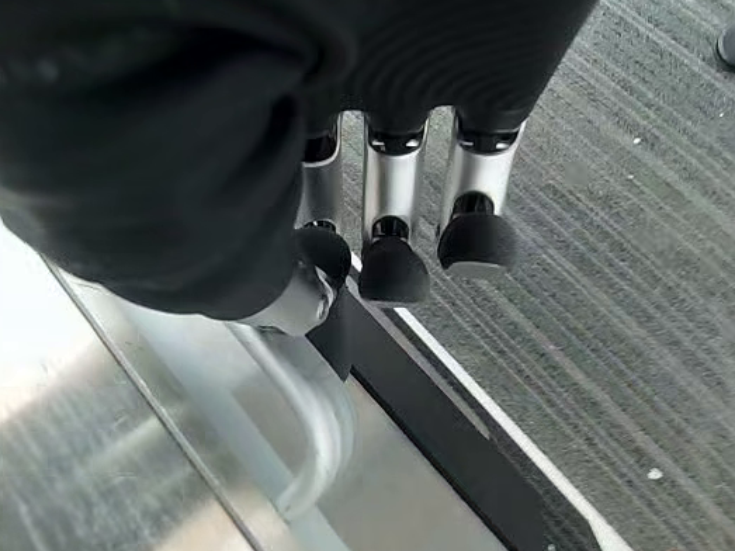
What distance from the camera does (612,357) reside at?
561mm

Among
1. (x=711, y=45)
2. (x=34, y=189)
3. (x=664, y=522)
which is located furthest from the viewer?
(x=711, y=45)

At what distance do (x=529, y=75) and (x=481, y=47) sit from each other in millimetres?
16

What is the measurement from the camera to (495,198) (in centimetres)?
13.8

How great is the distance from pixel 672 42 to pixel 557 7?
72.7 cm

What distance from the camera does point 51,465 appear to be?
4.71 inches

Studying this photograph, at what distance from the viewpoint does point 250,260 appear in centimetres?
7.8

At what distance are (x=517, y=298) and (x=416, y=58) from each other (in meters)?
0.553

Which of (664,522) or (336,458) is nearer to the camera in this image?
(336,458)

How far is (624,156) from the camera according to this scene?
60.8 centimetres

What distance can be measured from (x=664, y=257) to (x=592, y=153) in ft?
0.524

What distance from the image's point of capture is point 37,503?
0.375 ft

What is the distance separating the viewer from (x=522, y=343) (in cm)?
57.7

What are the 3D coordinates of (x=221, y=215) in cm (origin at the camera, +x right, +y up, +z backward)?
(-2.1, 0.9, -6.3)

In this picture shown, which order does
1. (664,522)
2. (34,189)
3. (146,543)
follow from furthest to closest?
(664,522), (146,543), (34,189)

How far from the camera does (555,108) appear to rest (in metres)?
0.626

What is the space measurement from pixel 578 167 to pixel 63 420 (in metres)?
0.649

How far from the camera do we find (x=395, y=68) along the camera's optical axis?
0.076 m

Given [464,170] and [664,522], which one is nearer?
[464,170]

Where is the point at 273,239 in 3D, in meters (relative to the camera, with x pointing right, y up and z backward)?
(-0.017, 0.006, -0.078)

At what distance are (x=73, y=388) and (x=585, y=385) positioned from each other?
1.904ft

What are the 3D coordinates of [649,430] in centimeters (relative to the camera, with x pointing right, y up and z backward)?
(33.4, -18.5, -54.1)

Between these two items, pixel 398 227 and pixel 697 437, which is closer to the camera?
pixel 398 227
